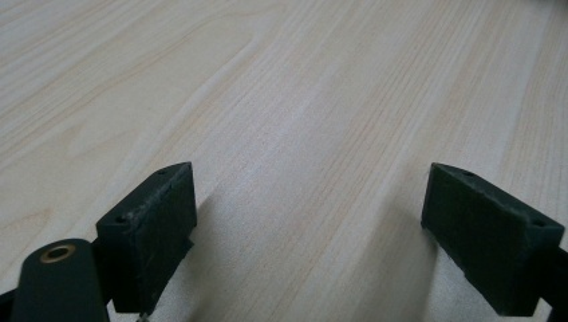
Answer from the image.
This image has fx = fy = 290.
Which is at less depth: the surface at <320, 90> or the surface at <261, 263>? The surface at <261, 263>.
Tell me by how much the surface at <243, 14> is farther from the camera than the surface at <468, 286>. 2.5 inches.
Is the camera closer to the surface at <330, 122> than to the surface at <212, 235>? No.
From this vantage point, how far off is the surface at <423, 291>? 3.7 inches.
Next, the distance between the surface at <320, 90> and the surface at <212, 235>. 3.1 inches.
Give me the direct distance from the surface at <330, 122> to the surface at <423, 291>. 2.8 inches.
